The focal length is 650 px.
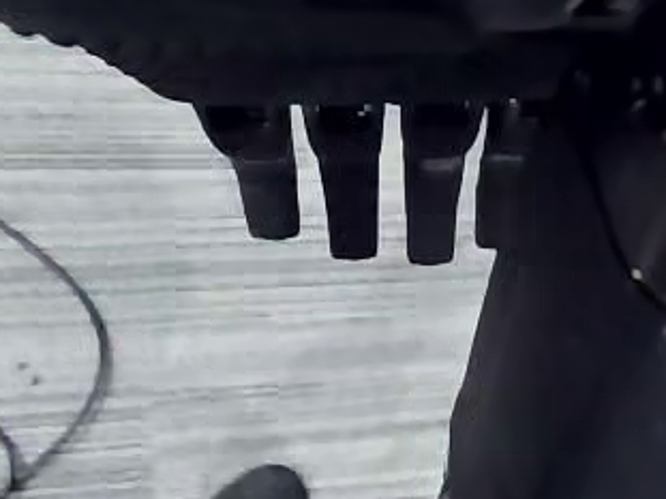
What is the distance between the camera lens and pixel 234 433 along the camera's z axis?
60.7cm

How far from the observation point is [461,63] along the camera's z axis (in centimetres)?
6.7

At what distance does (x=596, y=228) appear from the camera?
55 millimetres

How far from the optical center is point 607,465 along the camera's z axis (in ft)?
0.189

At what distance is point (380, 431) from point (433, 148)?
0.510 m

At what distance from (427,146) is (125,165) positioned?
1.982 feet

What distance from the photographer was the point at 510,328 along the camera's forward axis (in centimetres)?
6.6

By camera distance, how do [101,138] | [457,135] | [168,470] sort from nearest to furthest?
1. [457,135]
2. [168,470]
3. [101,138]

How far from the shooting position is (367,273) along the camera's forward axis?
2.141ft

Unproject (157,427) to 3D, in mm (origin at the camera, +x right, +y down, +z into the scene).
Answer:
(-153, 160, 611)

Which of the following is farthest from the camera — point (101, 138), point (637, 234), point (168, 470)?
point (101, 138)

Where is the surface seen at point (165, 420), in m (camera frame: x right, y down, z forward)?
(-0.147, 0.155, 0.613)

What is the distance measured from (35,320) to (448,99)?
63.6cm

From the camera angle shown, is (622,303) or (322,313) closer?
(622,303)

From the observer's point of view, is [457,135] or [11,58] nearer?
[457,135]

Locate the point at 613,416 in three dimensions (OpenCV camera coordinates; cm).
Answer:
(2.5, 1.5, 5.6)

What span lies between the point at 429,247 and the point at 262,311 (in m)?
0.478

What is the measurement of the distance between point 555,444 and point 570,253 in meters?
0.019

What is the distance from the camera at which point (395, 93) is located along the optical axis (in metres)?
0.076

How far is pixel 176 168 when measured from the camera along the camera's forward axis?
2.266 ft

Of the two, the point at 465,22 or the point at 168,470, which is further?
the point at 168,470

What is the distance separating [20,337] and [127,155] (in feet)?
0.637

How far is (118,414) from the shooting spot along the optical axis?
616 mm
